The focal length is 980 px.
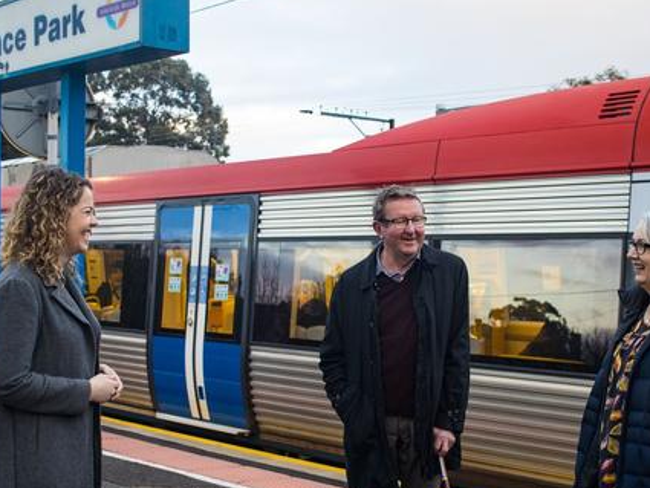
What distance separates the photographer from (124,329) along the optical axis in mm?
10037

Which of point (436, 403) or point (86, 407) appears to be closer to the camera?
point (86, 407)

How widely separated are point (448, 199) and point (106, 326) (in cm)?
469

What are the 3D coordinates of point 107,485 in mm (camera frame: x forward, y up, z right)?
(6593, -1618, -1454)

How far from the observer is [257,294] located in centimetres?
867

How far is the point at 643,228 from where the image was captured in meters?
3.49

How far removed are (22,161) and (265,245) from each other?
1001 centimetres

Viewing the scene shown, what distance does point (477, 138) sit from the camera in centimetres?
708

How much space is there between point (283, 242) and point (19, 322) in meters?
5.61

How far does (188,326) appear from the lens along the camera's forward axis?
9210 millimetres

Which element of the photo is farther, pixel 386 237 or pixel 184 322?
pixel 184 322

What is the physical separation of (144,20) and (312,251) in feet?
9.49

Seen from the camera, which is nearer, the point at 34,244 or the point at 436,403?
the point at 34,244

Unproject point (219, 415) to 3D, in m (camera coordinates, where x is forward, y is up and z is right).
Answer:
(8.89, -1.55, -0.95)

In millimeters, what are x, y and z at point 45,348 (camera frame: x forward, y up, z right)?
(3011, -318, -856)

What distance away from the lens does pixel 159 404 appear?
9583 mm

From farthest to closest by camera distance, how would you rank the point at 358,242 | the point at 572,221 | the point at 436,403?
the point at 358,242
the point at 572,221
the point at 436,403

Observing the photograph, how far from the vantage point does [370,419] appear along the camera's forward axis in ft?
12.3

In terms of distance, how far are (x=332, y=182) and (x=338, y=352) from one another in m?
4.21

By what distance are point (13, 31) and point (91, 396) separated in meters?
4.54

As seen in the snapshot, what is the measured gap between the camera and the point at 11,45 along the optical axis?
6.88 meters

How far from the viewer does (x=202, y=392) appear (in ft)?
29.5

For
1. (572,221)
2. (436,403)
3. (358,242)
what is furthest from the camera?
(358,242)
